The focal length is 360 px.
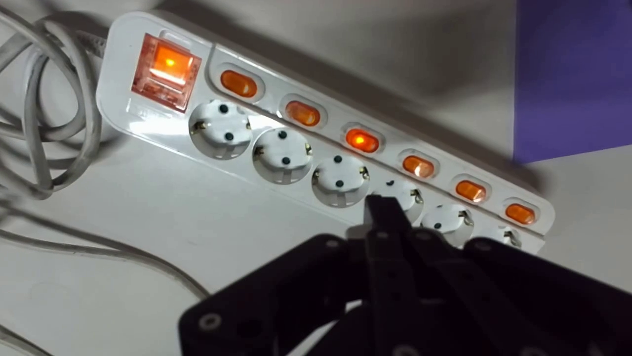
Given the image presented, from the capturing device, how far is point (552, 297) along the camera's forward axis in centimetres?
10.2

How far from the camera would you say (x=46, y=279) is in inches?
12.66

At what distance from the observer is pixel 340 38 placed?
241mm

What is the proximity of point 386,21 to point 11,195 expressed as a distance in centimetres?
31.3

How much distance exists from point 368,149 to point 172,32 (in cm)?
13.4

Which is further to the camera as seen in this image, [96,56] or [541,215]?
[541,215]

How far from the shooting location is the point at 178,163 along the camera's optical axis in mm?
278

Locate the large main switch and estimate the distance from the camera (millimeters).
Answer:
[167,72], 212 millimeters

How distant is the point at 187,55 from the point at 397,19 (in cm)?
13.4

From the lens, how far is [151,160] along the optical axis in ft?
0.907

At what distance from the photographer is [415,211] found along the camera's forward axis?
0.258 meters

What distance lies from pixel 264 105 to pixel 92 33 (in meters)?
0.126

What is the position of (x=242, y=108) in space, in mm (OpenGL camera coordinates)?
(-46, 44, -220)

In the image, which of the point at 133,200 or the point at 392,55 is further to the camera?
the point at 133,200

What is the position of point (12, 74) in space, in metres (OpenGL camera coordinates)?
(-0.209, 0.072, -0.248)

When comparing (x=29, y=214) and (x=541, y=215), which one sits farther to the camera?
(x=29, y=214)

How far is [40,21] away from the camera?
22.0 centimetres

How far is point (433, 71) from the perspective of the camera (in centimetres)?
25.0
